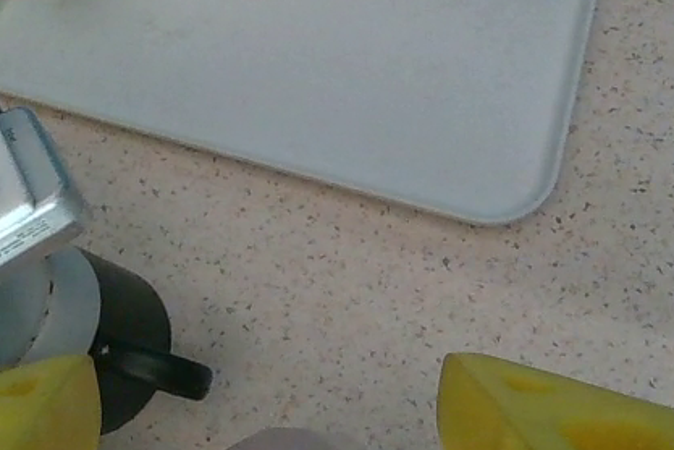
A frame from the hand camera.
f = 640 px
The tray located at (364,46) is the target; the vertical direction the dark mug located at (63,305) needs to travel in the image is up.
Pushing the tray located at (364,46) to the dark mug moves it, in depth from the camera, closer
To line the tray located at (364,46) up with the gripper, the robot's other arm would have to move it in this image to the left.
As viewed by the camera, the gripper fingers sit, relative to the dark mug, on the right.
